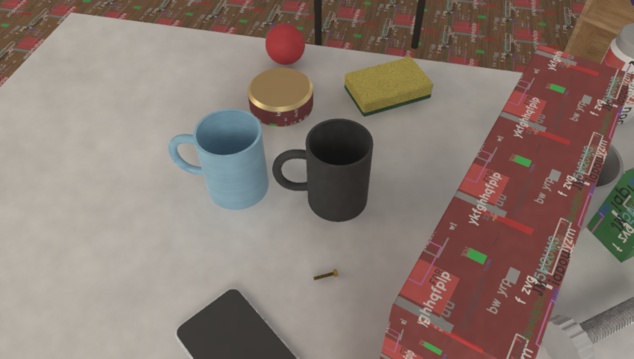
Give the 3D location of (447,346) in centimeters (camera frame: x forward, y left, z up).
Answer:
(20.3, -5.2, -6.7)

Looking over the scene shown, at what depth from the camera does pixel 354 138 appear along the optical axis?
54.4 centimetres

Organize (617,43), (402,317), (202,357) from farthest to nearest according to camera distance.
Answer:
(617,43) → (202,357) → (402,317)

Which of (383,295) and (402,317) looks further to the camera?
(383,295)

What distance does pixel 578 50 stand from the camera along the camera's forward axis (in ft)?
5.994

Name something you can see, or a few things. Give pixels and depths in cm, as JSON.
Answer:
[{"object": "can", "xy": [280, 97], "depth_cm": 64.0}, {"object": "mug", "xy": [331, 182], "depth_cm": 50.8}, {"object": "bolt", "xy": [582, 336], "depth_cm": 42.7}, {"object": "ball", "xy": [285, 44], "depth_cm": 69.3}]

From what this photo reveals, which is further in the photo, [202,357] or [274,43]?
[274,43]

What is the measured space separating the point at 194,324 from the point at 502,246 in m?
0.342

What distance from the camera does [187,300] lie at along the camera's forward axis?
0.503 meters

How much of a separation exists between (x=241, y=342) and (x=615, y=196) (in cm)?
39.0

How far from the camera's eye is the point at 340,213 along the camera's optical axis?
0.548 meters

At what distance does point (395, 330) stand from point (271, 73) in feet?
1.655

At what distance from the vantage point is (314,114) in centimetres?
67.1

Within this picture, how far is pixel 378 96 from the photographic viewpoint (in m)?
0.653

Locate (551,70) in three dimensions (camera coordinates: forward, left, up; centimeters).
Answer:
(29.5, -13.6, 6.3)

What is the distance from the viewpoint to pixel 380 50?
6.536ft

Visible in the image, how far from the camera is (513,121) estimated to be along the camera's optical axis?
269mm

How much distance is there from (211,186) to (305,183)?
0.103m
